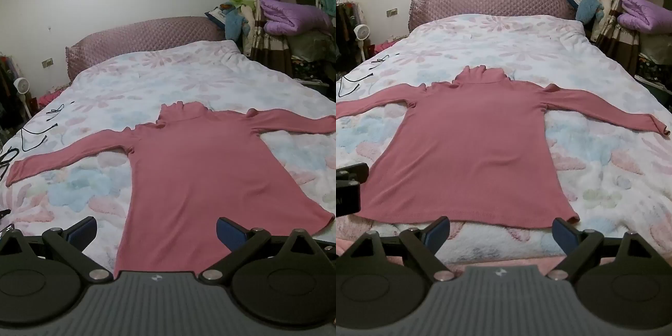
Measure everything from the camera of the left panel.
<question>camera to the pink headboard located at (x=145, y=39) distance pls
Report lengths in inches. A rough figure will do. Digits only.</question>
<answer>70</answer>
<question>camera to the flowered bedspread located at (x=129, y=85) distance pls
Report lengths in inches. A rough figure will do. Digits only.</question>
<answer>46</answer>
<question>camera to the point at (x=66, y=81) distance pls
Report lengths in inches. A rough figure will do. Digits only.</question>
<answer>86</answer>
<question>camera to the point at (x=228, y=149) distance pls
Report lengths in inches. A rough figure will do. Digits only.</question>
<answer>19</answer>
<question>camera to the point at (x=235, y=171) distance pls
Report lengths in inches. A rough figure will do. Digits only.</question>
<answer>16</answer>
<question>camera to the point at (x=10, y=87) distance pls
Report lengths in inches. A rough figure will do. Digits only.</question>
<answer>65</answer>
